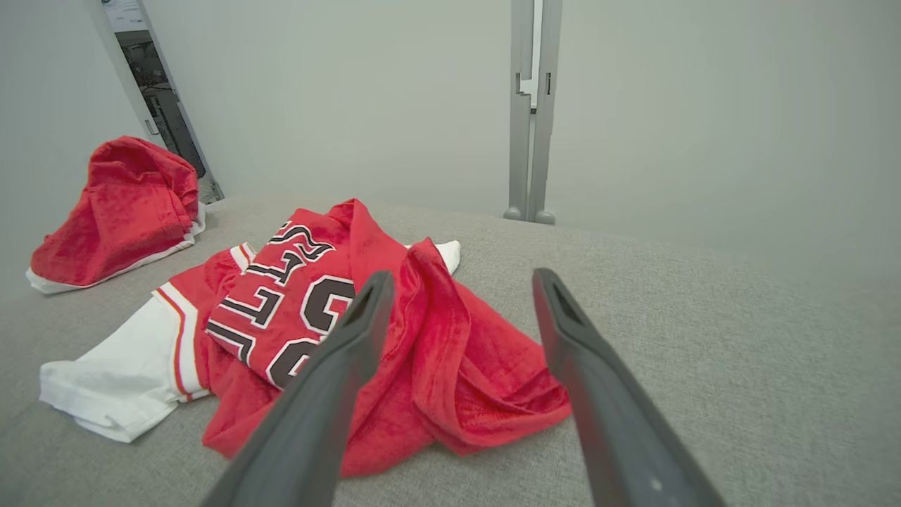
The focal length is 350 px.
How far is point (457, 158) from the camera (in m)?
0.754
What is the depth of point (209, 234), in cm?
45.3
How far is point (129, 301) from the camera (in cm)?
33.9
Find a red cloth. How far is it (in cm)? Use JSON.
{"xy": [127, 227], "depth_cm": 38.5}
